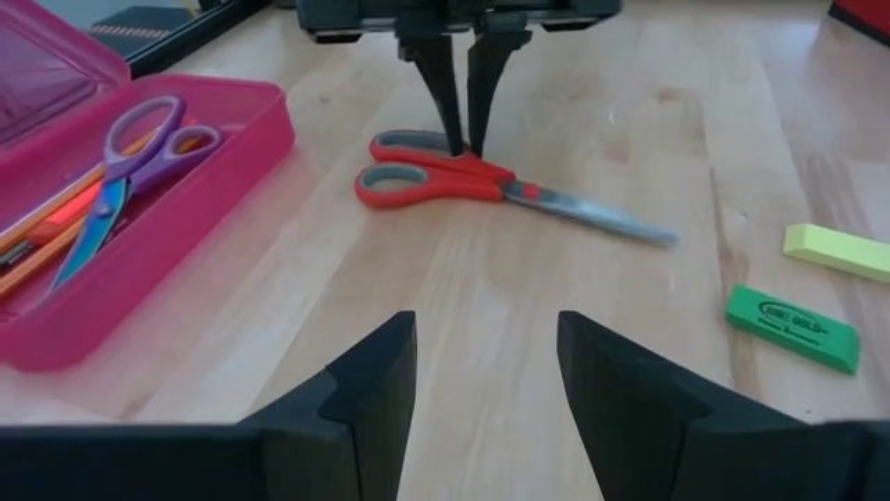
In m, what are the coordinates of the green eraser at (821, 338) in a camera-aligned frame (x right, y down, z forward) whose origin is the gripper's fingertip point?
(0.141, 0.015, 0.071)
